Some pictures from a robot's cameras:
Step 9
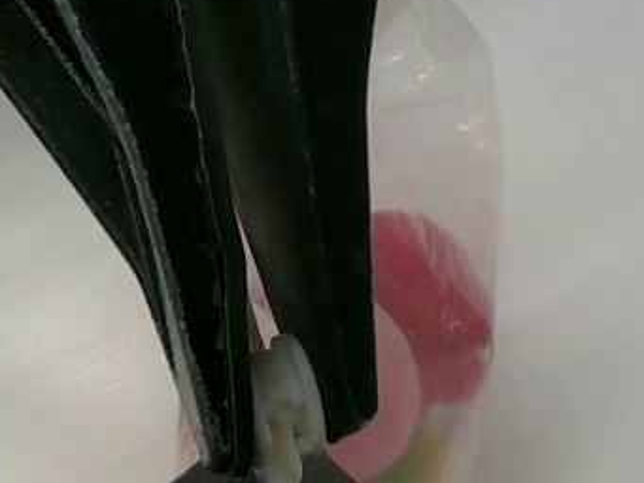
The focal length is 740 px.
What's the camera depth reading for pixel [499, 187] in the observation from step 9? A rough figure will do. about 47 cm
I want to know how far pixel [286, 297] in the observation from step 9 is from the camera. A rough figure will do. about 9 cm
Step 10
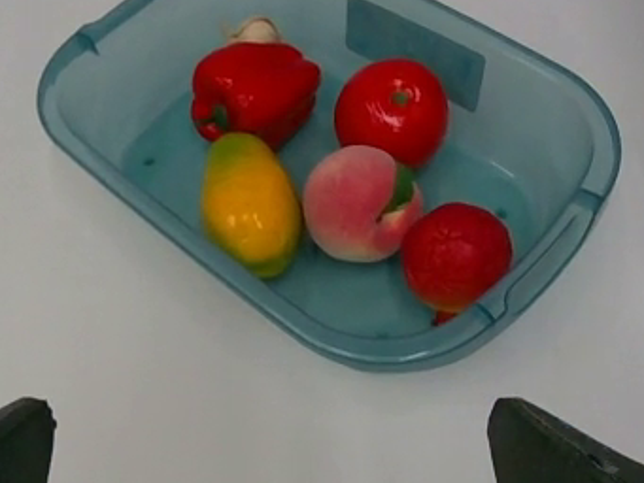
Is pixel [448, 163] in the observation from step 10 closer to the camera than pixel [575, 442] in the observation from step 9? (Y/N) N
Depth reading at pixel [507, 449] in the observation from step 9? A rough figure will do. about 38 cm
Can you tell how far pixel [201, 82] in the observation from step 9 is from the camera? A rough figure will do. about 7 cm
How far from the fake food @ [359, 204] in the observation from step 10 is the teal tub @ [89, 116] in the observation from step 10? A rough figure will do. about 23 cm
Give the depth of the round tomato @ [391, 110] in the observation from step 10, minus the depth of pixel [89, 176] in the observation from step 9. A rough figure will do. 39 cm
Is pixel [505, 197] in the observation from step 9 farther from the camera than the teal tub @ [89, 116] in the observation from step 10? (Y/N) N
